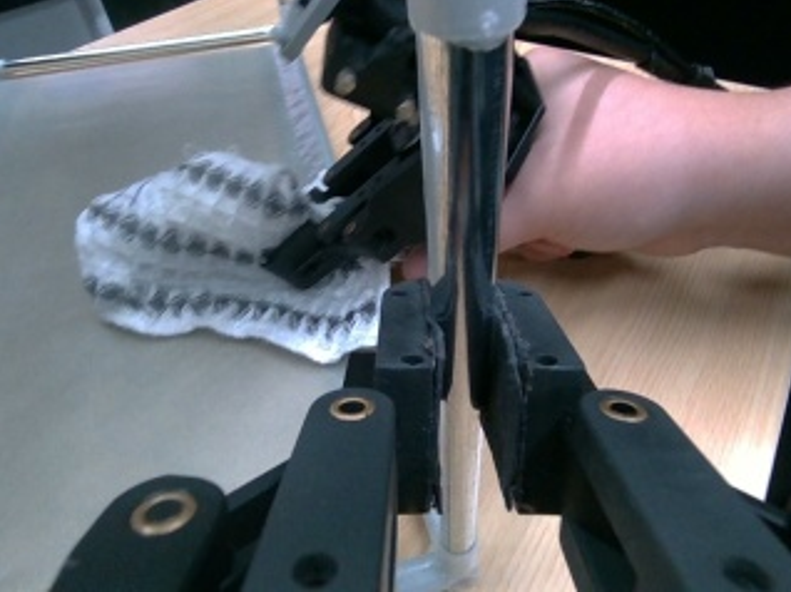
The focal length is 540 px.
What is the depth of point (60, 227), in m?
0.305
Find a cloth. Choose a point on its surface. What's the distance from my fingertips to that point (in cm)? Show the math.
Where the fingertips would meet: at (453, 325), depth: about 11.2 cm
Cloth: at (212, 254), depth: about 23.8 cm
Forward = object depth - fingertip depth = 23.8 - 11.2 = 12.6 cm
Right of the fingertips: about -9.4 cm
Down from the fingertips: about -2.3 cm
Total distance = sqrt(forward^2 + right^2 + down^2) = sqrt(12.6^2 + (-9.4)^2 + (-2.3)^2) = 15.9 cm
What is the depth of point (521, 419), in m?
0.078
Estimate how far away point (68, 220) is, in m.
0.310
